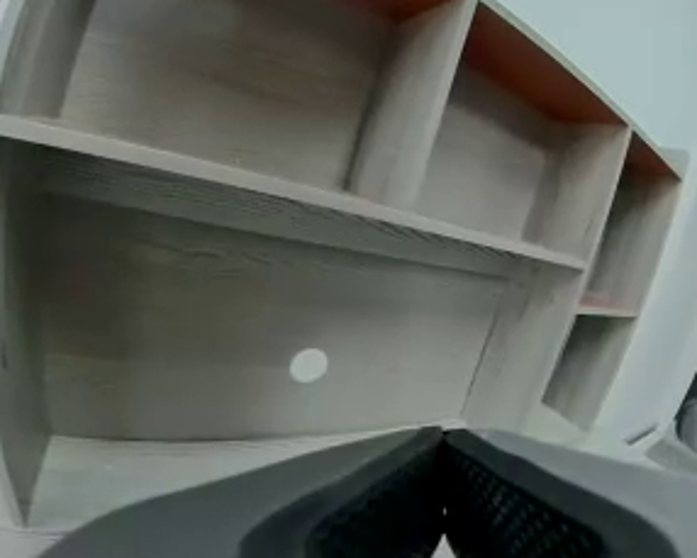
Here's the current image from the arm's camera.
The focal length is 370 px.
What's the camera's distance to point (352, 20), in inches? 13.9 in
Give me the depth of point (500, 532). (in inches) 3.0 in
Depth to point (313, 222), please. (in inches) 15.9 in
